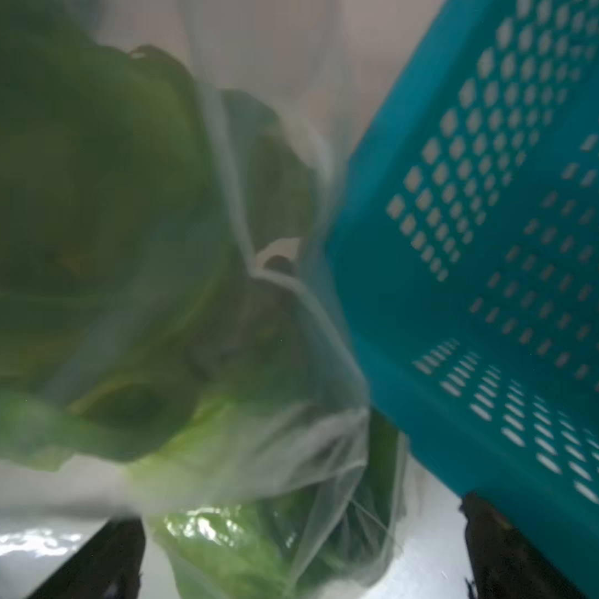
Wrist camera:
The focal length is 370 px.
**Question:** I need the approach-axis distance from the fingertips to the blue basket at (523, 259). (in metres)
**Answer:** Approx. 0.119m.

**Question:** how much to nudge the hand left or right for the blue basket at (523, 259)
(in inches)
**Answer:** Right by 4.4in.

